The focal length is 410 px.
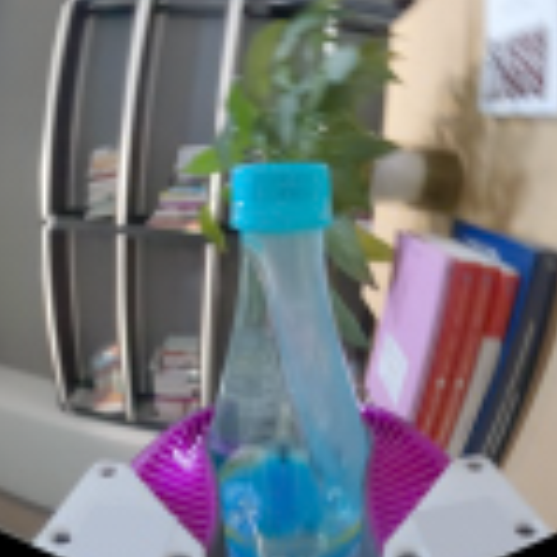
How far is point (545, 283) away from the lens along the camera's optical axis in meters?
0.300

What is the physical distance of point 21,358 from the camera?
2.270 m

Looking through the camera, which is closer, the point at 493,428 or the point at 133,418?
the point at 493,428

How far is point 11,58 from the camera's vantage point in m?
1.683

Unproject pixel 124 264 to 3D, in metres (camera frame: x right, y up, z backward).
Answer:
(-0.702, 0.055, -1.771)

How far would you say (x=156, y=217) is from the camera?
177.7 centimetres

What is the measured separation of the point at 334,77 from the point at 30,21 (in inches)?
89.03

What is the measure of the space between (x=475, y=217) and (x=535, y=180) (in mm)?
135

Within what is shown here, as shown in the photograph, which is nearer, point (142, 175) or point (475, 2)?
point (475, 2)

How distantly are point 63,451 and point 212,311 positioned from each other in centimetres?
131.5

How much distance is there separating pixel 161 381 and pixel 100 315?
0.516 meters

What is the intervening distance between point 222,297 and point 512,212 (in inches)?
70.84

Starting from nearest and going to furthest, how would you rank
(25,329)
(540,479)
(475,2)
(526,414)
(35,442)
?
(540,479) < (526,414) < (475,2) < (35,442) < (25,329)

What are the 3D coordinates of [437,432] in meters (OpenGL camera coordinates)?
(0.153, -0.154, -0.358)

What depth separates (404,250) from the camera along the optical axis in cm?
41.8

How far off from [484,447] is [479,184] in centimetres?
31.8

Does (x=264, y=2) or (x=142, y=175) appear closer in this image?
(x=264, y=2)

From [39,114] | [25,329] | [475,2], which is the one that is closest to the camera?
[475,2]

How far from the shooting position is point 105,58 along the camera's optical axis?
171.6 cm

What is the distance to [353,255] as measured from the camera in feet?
1.493

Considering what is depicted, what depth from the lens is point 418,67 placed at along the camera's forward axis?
0.677 m

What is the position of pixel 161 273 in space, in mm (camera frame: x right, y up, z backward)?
(-604, 18, -2058)

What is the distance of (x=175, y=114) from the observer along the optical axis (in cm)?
182.5
